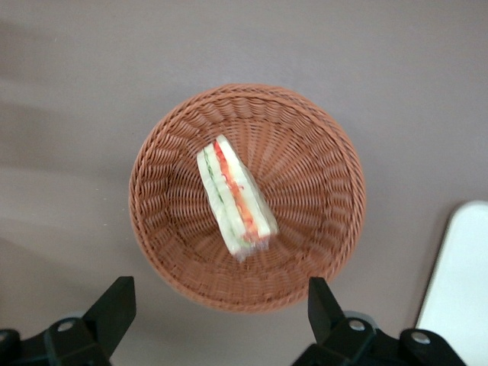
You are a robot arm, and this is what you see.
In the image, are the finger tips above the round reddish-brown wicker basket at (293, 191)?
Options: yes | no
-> no
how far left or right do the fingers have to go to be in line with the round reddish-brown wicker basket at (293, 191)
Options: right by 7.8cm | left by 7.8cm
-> right by 7.8cm
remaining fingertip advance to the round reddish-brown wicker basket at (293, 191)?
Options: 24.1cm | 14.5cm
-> 24.1cm
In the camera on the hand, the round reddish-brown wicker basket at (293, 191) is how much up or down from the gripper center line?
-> Up by 0.7cm.
